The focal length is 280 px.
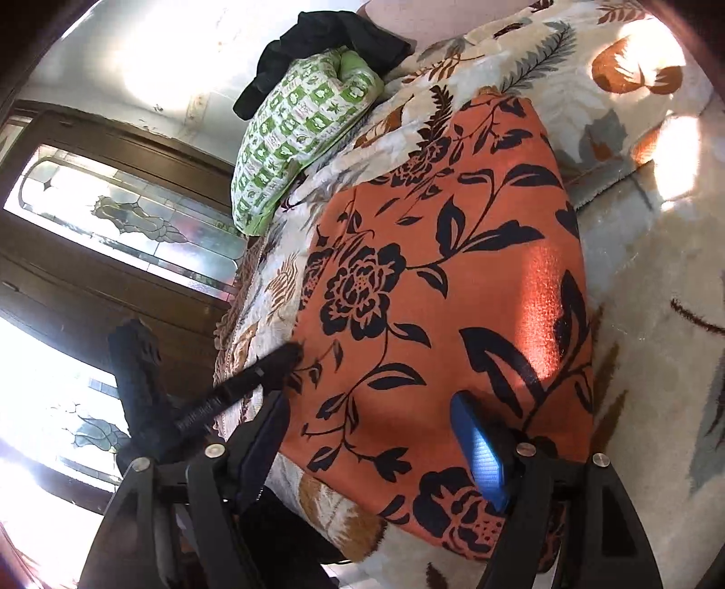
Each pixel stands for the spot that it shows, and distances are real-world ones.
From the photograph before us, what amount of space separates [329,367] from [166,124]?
1.40 metres

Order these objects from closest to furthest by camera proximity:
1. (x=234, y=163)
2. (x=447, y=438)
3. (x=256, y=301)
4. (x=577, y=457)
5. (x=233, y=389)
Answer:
1. (x=577, y=457)
2. (x=447, y=438)
3. (x=233, y=389)
4. (x=256, y=301)
5. (x=234, y=163)

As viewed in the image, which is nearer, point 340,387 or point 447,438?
point 447,438

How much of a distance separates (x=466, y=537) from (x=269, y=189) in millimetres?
651

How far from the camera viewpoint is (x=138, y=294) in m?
0.77

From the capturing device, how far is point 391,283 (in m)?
0.17

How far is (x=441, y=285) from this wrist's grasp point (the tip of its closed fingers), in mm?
64

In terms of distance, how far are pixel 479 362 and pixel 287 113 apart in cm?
54.7

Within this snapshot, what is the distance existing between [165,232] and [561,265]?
3.986 ft

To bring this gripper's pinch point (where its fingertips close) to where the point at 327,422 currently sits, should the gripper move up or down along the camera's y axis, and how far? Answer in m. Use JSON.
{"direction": "down", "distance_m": 0.030}

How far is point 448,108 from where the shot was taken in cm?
26.0

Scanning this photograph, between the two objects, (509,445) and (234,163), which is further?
(234,163)

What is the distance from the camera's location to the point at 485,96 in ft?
0.48

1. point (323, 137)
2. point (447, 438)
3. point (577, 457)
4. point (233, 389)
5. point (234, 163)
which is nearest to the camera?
point (577, 457)

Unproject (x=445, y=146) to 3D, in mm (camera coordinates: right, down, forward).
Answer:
(61, -136, 183)

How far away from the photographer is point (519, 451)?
0.231 ft

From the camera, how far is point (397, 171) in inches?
9.03

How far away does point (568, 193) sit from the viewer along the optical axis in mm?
130

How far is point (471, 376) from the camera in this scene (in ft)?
0.36

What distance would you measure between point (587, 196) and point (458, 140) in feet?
0.33

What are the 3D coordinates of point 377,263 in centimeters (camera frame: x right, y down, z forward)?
(0.6, -3.6, 18.1)

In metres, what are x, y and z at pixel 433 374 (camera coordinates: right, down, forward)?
(0.031, 0.026, 0.126)

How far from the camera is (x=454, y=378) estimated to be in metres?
0.12

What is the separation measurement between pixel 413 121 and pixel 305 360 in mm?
332

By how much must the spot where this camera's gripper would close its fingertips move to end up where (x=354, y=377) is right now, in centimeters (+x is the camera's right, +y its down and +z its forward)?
(-0.9, -0.2, 3.4)

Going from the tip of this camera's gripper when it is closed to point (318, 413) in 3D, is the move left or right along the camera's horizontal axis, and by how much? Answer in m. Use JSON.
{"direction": "left", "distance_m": 0.034}

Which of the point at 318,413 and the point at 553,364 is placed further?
the point at 318,413
